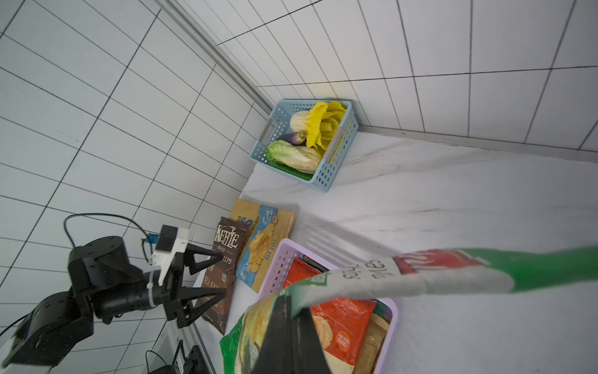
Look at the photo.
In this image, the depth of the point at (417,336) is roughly 333 millimetres.
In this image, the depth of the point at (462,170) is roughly 375 millimetres.
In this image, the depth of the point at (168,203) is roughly 662 millimetres.
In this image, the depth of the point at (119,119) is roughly 533 millimetres.
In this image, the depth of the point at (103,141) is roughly 522 millimetres.
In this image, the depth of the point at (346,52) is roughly 381 millimetres.
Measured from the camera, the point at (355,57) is 381 millimetres away.
